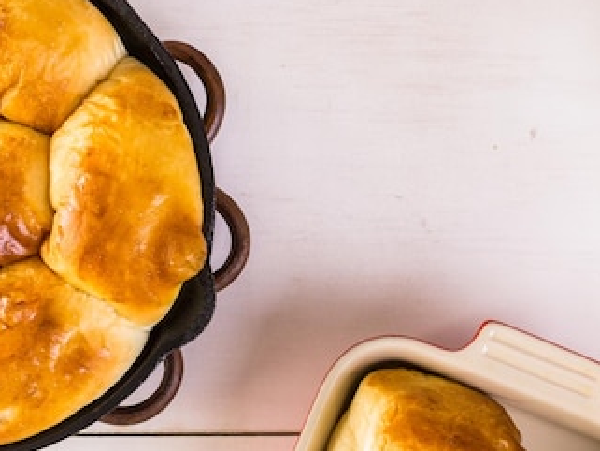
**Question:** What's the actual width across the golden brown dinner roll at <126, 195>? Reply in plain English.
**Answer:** The real width of the golden brown dinner roll at <126, 195> is roughly 59 millimeters.

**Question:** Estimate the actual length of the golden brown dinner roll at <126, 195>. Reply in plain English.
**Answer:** At its longest, the golden brown dinner roll at <126, 195> measures roughly 103 millimeters.

